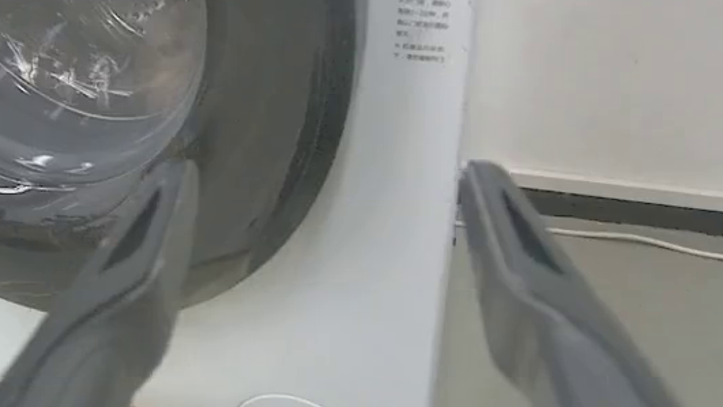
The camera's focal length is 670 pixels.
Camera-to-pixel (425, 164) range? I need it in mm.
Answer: About 422 millimetres.
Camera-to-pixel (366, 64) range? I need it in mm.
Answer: About 395 millimetres.
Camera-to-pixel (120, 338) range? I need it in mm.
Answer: About 80 millimetres.
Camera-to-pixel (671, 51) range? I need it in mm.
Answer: About 885 millimetres.
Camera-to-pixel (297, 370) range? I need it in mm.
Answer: About 549 millimetres.
